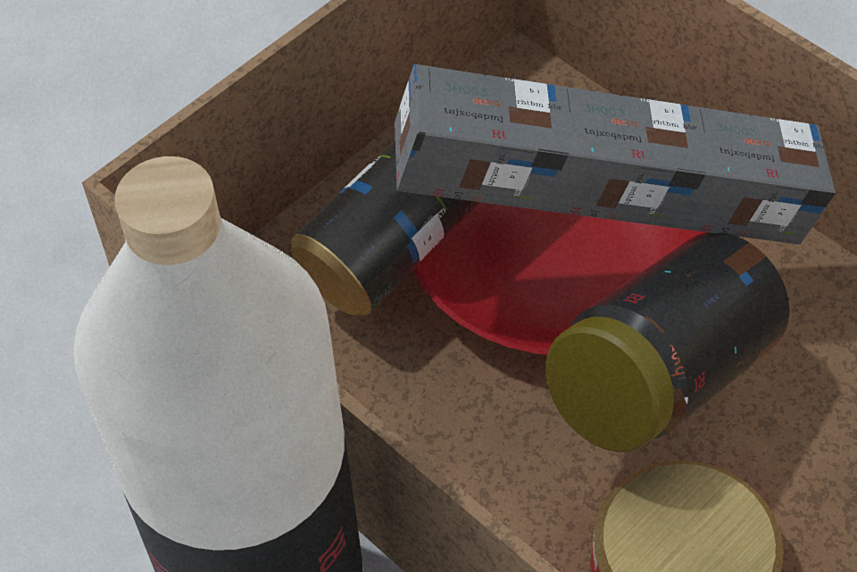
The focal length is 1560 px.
Q1. Which is at a greater distance from the camera, the jar seen at 667,341 or the bottle seen at 216,388?
A1. jar

Q2. Find out if the spot at 244,427 is farther than 49 in from the camera
Answer yes or no.
A2. No

Q3. Say the depth of the spot at 701,483. Give it in inches. A rough figure will do. Leave out the unit.
A3. 28

Q4. What is the Euclidean distance between the jar seen at 667,341 and the bottle seen at 216,388, in inches? A rough figure will do. Leave out the unit.
A4. 9

Q5. How far into the scene is the box seen at 609,156, counting from the camera, in inches? A rough figure will do. Leave out the unit.
A5. 27

Q6. Tell me if the spot at 746,398 is beyond 20 in from the camera. Answer yes or no.
A6. Yes

Q7. The box seen at 609,156 and the spot at 701,483: distance, in inches? A rough figure will do. Leave out the unit.
A7. 6

Q8. Estimate the real-world distance between the spot at 746,398 and the spot at 470,531. Give it in inches. A rough figure will do. Leave out the unit.
A8. 8

